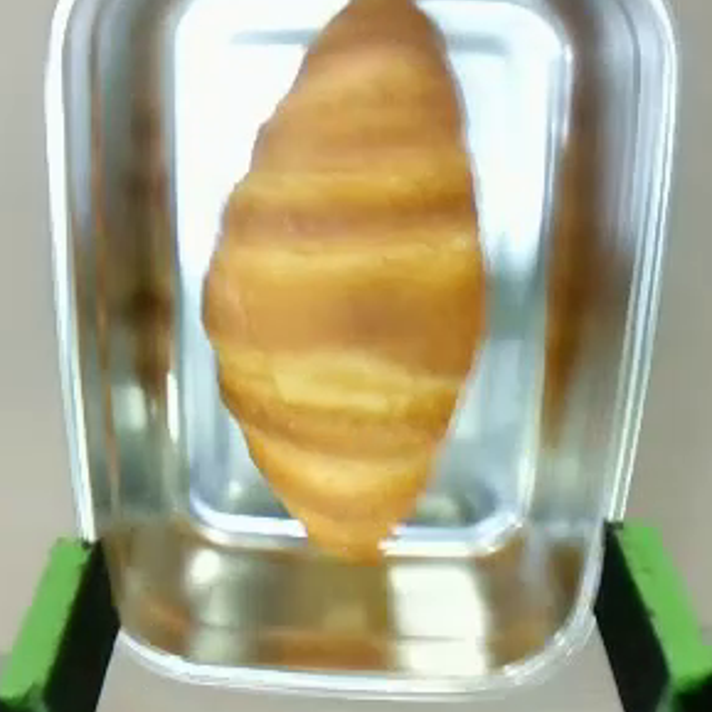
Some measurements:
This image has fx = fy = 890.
**Give the depth of the golden-brown ridged croissant at (x=353, y=299) relative to the camera. (Unit: m)**
0.191 meters.

**Give the depth of the shiny rectangular stainless-steel pan at (x=636, y=92) relative to the camera. (Unit: m)**
0.176 meters.

**How wide does the golden-brown ridged croissant at (x=353, y=299) measure in m?**
0.063 meters.

**If you measured the golden-brown ridged croissant at (x=353, y=299) with a tape, what would you get along its longest side in m?**
0.128 meters.

